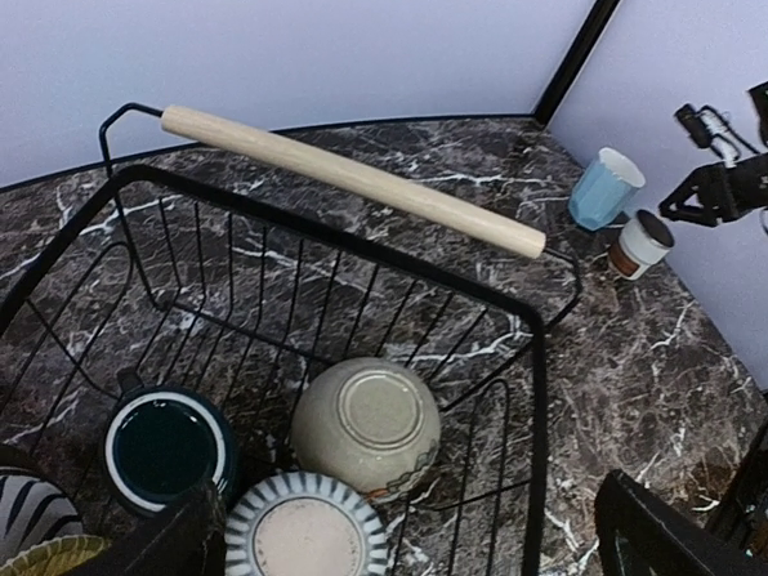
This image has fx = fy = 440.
Prompt: Which way would a fan aimed from the dark teal mug near (165, 449) at the striped mug near (307, 531) push the air, right or left as seen by the camera?
Response: right

Prompt: For someone standing opposite the camera and facing it, is the striped mug near (307, 531) to their left or right of the dark teal mug near (165, 449)?
Response: left

